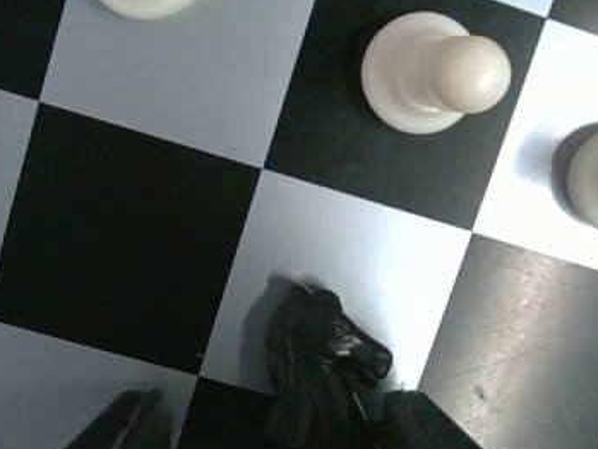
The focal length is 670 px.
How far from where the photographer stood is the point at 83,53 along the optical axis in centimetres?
8.7

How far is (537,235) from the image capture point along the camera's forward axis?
0.10 metres

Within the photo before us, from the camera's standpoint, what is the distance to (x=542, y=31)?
9.3cm

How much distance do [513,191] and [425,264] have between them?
0.02 m

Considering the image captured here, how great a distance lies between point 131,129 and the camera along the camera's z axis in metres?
0.09

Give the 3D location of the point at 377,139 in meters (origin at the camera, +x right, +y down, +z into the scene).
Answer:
(0.011, -0.012, 0.093)

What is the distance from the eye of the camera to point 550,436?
0.346ft

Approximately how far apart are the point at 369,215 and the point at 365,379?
0.074 feet

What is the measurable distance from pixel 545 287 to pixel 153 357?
5.8 cm

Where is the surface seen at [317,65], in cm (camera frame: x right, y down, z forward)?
(0.3, -2.2, 9.1)

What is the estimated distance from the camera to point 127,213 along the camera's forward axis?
0.09 meters

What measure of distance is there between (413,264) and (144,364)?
4.1 centimetres

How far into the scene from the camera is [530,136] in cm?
9.6

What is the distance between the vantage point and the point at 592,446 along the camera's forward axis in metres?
0.11

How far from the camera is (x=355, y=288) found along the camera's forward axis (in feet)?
0.32

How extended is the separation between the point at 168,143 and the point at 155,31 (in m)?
0.01

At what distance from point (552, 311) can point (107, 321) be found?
0.213ft

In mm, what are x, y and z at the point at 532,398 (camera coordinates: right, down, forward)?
(35, 26, 104)
